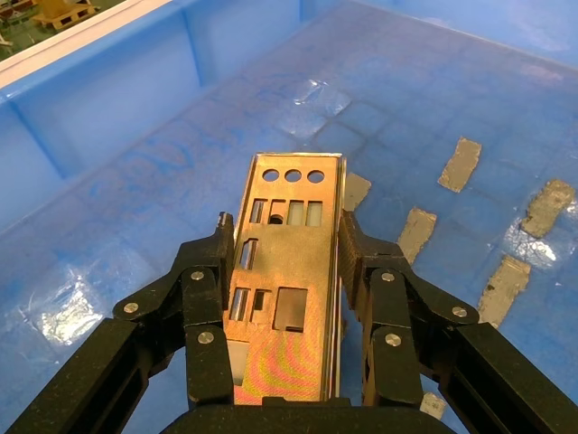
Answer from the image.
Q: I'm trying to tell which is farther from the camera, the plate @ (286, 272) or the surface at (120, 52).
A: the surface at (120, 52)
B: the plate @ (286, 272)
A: A
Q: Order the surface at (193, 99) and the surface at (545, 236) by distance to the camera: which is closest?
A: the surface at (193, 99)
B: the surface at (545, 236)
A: B
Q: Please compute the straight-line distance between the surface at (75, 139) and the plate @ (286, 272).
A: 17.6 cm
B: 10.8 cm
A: A
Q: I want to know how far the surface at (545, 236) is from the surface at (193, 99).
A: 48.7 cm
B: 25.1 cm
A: B
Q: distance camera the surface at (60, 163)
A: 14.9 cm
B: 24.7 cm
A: B
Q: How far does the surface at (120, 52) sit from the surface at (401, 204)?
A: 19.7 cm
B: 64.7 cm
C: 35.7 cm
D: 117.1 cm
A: A
